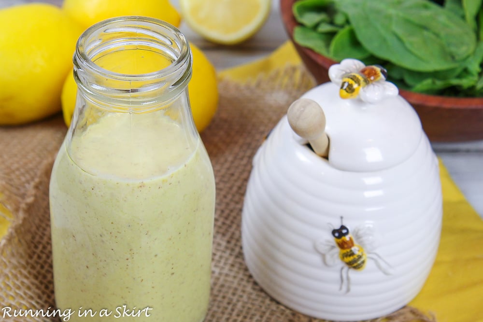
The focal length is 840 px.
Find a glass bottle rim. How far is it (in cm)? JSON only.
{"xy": [132, 77], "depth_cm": 29.5}
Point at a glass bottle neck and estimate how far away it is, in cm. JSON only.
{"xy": [132, 99], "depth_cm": 30.0}
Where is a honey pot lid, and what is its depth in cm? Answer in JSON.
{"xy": [365, 119], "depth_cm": 35.4}
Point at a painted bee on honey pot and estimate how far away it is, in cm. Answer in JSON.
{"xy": [350, 251], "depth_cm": 36.3}
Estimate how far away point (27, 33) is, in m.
0.448
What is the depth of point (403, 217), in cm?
36.6
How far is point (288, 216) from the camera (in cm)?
37.3
